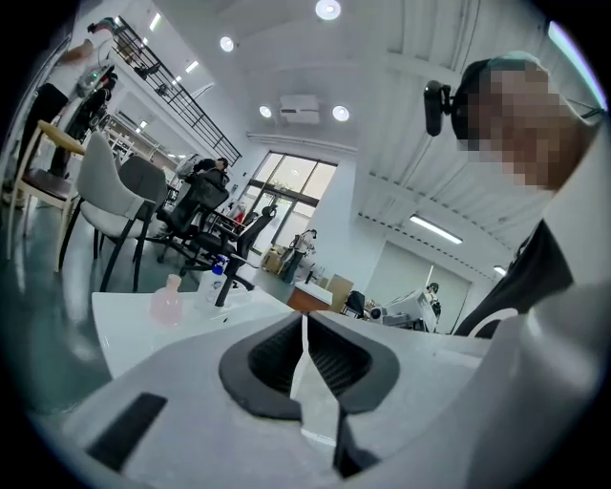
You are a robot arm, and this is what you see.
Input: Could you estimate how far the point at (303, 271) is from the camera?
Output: about 392.4 cm
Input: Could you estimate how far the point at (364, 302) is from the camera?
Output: about 347.0 cm
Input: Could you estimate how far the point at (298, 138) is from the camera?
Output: about 498.3 cm
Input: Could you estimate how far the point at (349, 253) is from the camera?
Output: about 417.0 cm
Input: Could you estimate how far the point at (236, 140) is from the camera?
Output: about 538.9 cm
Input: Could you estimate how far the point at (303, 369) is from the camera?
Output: about 33.4 cm
